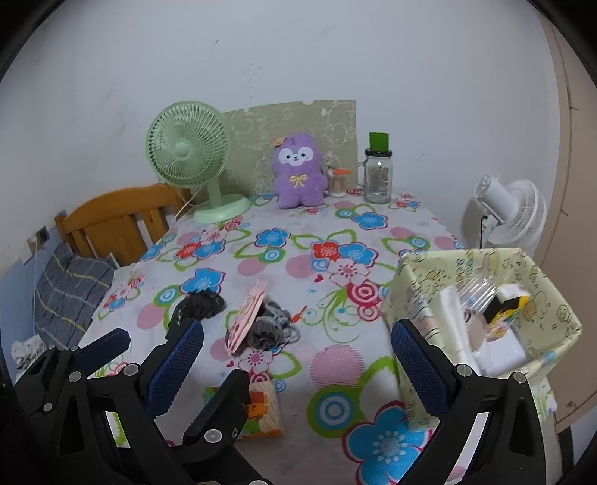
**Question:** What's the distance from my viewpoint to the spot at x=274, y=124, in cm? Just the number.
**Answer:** 59.8

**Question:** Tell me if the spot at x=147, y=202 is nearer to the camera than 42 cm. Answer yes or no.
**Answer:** No

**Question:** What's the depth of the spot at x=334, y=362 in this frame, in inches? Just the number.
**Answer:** 9.0

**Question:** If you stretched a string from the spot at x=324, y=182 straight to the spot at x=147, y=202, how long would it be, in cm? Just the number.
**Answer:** 63.0

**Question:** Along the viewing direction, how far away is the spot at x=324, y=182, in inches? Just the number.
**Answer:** 23.1

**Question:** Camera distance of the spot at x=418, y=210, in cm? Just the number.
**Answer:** 52.6

